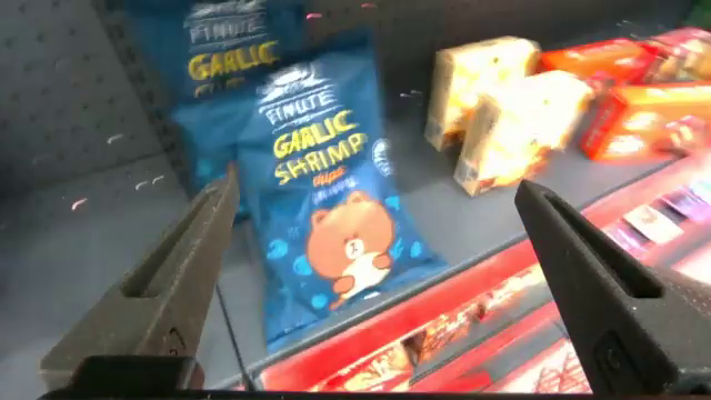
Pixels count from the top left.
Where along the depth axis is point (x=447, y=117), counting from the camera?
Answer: ~54.8 centimeters
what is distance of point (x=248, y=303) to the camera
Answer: ~40.5 centimeters
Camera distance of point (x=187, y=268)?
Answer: ~8.5 centimeters
